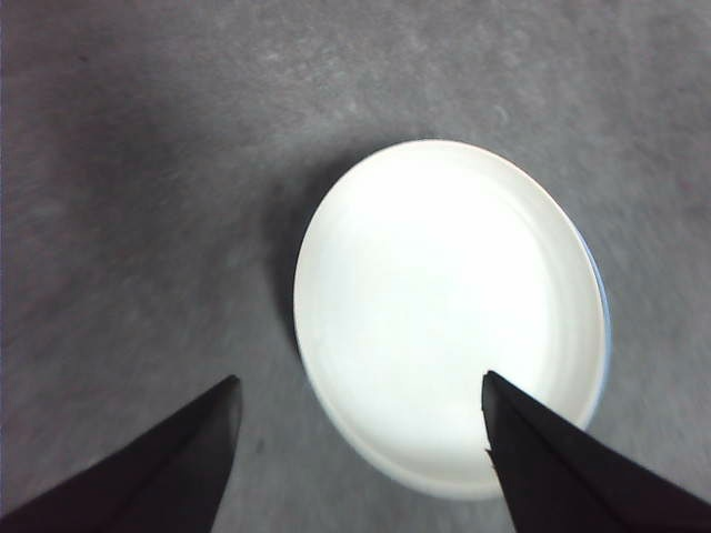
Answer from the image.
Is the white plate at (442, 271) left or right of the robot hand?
right
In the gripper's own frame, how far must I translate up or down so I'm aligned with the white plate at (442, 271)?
44 millimetres down
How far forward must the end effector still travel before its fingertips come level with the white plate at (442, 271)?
about 194 millimetres
